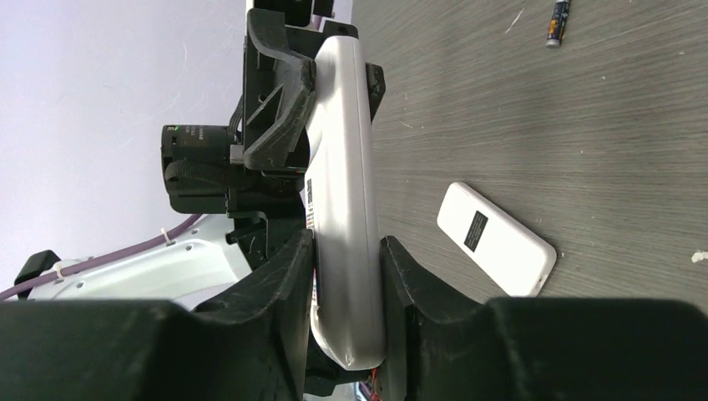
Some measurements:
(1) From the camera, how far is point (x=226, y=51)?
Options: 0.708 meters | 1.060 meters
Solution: 0.708 meters
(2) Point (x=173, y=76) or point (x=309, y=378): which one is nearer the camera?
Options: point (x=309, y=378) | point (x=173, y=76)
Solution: point (x=309, y=378)
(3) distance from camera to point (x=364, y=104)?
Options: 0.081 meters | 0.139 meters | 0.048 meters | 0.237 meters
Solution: 0.139 meters
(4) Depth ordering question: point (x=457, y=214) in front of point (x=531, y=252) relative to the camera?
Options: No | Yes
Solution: No
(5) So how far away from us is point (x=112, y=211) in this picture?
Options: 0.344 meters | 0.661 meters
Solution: 0.661 meters
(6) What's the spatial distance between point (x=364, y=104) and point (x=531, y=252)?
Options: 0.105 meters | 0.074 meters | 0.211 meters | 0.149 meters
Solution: 0.211 meters
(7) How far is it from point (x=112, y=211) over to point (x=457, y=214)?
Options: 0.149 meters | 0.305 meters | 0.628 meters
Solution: 0.628 meters
